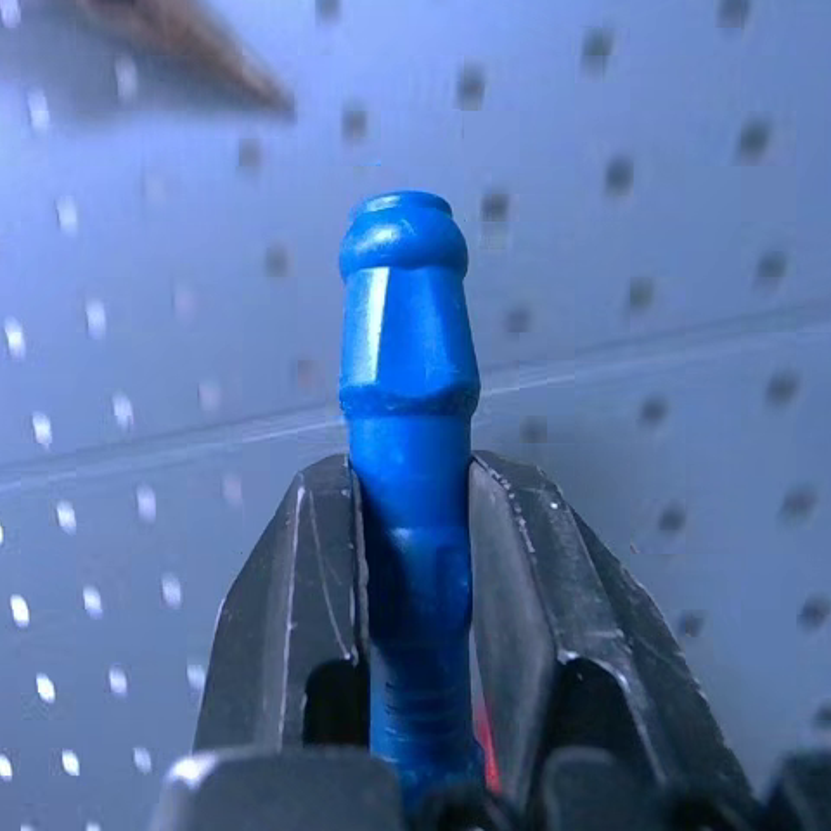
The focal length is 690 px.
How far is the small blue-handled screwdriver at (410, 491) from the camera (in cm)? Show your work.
Real span: about 8.1 cm
Endpoints: (410, 191), (410, 788)
Span in the image = 788 - 191 = 597 px
Distance = focal length * real span / span in the image = 690 * 8.1 / 597 = 9.4 cm
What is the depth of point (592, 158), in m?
0.128
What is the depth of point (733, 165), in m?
0.125
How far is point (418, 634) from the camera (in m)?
0.090
